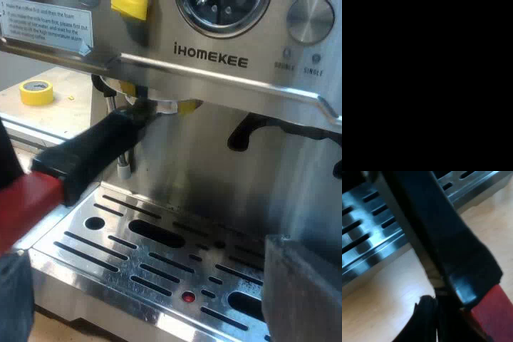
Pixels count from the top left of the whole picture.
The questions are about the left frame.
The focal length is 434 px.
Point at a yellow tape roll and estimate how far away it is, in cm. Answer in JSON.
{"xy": [36, 91], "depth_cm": 72.3}
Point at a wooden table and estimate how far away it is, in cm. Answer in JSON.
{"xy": [72, 79], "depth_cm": 83.3}
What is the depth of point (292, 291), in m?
0.10
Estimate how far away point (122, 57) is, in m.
0.25
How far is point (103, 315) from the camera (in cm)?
34.8
